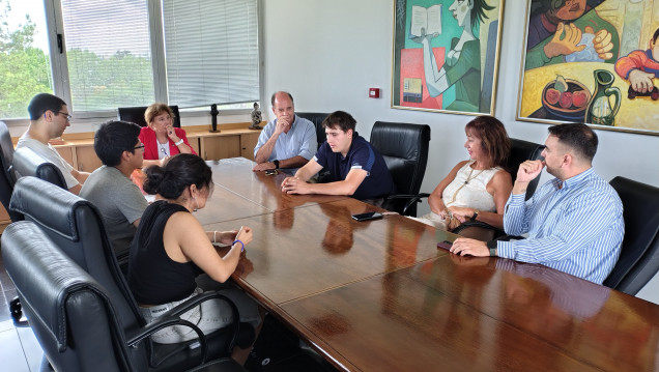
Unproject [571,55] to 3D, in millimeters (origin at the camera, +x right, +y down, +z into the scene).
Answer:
(1529, -825, 3006)

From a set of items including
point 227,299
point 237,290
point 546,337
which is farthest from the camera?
point 237,290

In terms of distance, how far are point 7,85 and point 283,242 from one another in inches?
156

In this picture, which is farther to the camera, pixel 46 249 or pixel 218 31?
pixel 218 31

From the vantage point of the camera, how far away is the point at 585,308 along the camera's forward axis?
1420mm

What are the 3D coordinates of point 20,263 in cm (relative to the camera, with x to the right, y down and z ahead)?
(-66, 17, 102)

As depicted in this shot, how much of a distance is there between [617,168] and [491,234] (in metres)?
1.02

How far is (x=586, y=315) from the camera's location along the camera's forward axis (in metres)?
1.38

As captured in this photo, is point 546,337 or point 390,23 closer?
point 546,337

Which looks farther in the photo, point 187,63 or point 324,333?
point 187,63

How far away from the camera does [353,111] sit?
15.7 feet

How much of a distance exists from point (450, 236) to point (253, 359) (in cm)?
98

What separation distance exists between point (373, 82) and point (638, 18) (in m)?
2.28

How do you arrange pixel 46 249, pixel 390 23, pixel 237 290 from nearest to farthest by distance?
pixel 46 249 → pixel 237 290 → pixel 390 23

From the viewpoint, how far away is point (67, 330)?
86 centimetres

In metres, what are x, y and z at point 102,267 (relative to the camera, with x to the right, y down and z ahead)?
(-0.64, 0.23, 1.33)

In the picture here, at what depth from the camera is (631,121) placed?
278 cm

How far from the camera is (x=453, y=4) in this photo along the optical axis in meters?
3.69

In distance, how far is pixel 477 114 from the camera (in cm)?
364

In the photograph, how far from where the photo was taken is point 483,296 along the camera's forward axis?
1.50 meters

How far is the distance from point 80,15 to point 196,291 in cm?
408

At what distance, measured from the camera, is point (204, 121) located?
5.70m

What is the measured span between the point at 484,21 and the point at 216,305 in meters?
2.83
